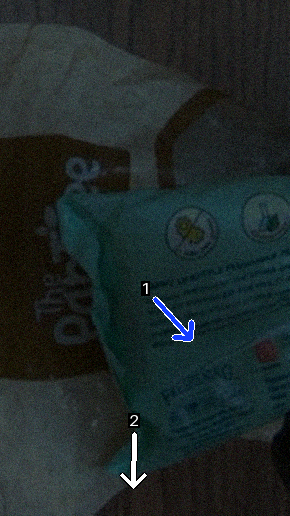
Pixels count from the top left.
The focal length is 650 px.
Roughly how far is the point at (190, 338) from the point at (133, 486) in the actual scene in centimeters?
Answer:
9.4
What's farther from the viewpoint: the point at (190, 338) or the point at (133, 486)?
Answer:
point at (133, 486)
